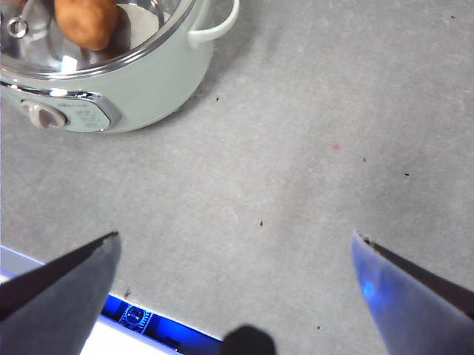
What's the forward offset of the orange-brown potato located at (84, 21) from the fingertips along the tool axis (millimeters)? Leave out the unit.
238
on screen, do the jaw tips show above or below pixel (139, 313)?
above
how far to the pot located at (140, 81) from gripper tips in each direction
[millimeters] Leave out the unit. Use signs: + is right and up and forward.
-94, 42, 204
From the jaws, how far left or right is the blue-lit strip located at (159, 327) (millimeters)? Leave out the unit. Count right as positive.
-13
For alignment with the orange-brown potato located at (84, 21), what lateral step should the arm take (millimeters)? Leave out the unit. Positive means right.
-151
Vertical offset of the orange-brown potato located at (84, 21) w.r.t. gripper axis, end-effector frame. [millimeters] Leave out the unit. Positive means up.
95
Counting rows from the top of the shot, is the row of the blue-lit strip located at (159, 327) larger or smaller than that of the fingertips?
larger
